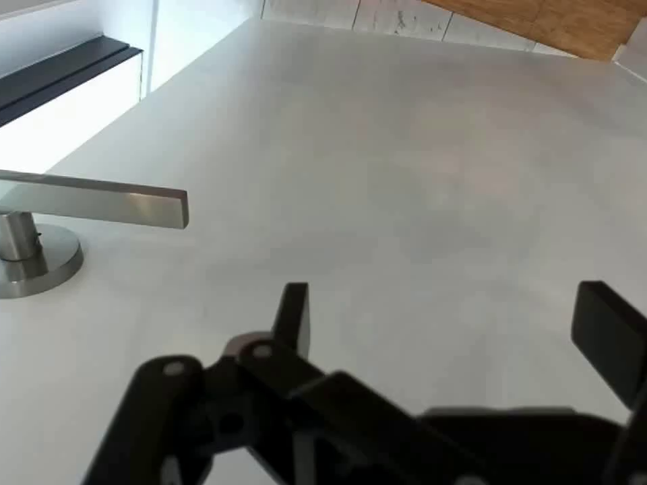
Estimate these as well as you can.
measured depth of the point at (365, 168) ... 0.50m.
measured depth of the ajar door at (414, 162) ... 0.53m.
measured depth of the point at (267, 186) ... 0.45m.
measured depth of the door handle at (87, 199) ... 0.30m.
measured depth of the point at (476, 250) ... 0.40m.
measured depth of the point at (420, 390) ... 0.28m.
